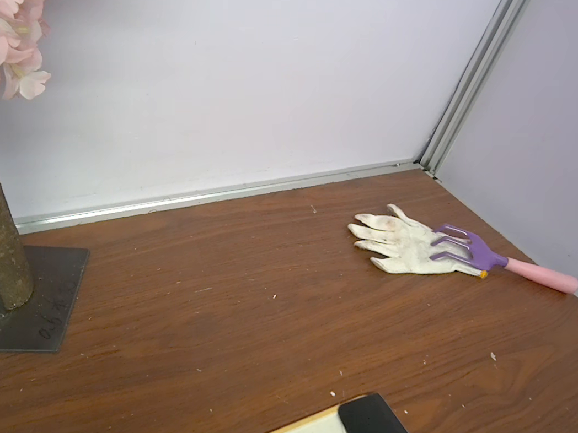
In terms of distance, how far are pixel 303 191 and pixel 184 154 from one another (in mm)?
205

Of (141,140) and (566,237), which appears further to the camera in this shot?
(566,237)

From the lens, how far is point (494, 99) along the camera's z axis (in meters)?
0.70

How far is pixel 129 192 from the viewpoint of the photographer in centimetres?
52.5

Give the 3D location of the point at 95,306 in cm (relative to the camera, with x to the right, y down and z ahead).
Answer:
(-21.8, 9.5, 39.0)

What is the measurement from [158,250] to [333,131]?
35.4 centimetres

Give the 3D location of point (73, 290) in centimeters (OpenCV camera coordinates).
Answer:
(-24.7, 7.9, 39.4)

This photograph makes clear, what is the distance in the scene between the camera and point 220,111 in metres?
0.53

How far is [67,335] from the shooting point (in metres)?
0.36

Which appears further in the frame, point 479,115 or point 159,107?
point 479,115

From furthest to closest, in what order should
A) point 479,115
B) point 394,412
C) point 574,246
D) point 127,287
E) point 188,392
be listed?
point 479,115
point 574,246
point 127,287
point 394,412
point 188,392

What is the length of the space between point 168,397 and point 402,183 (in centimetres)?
53.5

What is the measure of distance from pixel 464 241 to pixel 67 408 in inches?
22.13

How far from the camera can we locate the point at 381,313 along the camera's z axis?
473 millimetres

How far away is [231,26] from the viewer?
0.47 m

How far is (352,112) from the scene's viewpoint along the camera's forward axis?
2.136 feet

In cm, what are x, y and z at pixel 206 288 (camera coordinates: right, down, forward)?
(-10.2, 8.4, 44.1)

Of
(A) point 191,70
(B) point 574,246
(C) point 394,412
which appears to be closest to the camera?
(C) point 394,412

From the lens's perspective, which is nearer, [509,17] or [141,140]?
[141,140]

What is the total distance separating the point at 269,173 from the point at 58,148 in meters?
0.32

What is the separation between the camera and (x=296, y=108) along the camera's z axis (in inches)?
23.25

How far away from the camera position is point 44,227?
0.46 metres

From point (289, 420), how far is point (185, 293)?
17.7 cm
